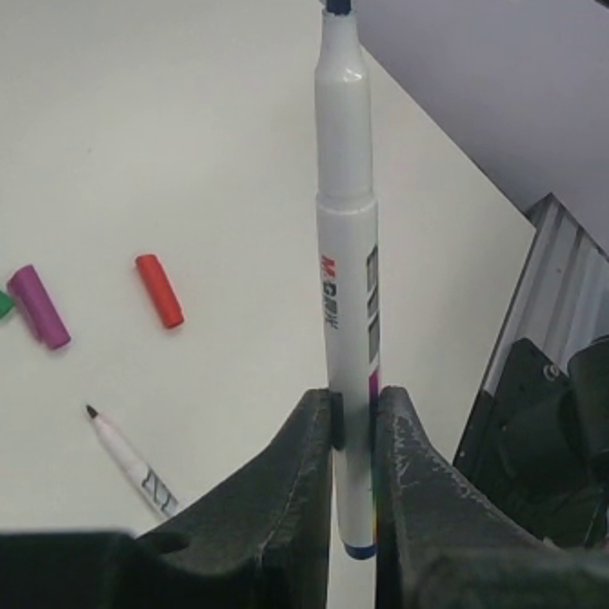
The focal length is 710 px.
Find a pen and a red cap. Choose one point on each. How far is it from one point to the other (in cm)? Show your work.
Pen: pixel (344, 204), depth ≈ 11.1 cm
Red cap: pixel (151, 268), depth ≈ 38.2 cm
Offset across the image ≈ 12.4 cm
Depth offset = 38.2 - 11.1 = 27.1 cm
Total distance = sqrt(offset across the image^2 + depth offset^2) = sqrt(12.4^2 + 27.1^2) = 29.8 cm
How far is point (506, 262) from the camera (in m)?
0.626
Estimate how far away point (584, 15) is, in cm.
59.4
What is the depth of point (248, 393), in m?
0.398
